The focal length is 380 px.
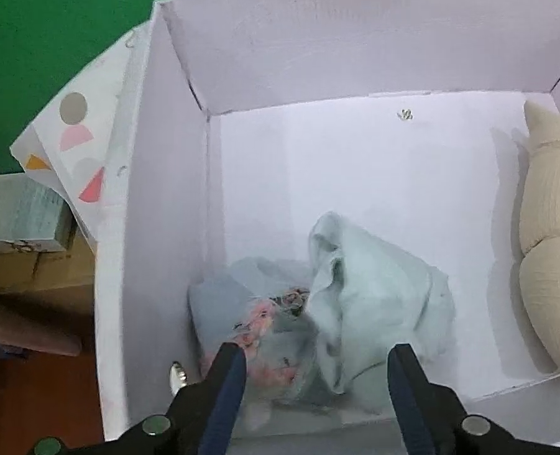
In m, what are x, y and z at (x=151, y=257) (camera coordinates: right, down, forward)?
(-0.052, 0.012, 0.147)

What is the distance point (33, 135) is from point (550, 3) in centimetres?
46.4

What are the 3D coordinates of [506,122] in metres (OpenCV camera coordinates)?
(0.171, -0.084, 0.247)

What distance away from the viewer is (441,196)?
234mm

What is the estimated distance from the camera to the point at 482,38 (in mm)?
209

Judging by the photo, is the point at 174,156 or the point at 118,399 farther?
the point at 174,156

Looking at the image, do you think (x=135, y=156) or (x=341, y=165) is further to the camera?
(x=341, y=165)

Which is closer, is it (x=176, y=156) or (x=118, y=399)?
(x=118, y=399)

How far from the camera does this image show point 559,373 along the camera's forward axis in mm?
180

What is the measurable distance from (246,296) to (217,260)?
6.2 cm

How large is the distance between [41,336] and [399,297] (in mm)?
620

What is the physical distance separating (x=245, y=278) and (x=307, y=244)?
2.33 inches

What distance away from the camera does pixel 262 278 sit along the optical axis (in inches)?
7.33

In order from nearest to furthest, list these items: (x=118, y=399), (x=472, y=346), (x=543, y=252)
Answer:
(x=118, y=399) < (x=543, y=252) < (x=472, y=346)

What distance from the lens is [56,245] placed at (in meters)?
0.510

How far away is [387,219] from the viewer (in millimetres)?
232

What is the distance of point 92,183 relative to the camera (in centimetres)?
34.3

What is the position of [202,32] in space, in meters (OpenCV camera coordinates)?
(-0.047, -0.114, 0.200)

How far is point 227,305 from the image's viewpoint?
0.579 feet

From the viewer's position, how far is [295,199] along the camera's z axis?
24.3 cm

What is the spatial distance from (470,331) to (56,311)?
0.686 metres

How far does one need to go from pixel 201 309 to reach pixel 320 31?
6.77 inches

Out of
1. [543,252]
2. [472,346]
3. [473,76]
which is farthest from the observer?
[473,76]
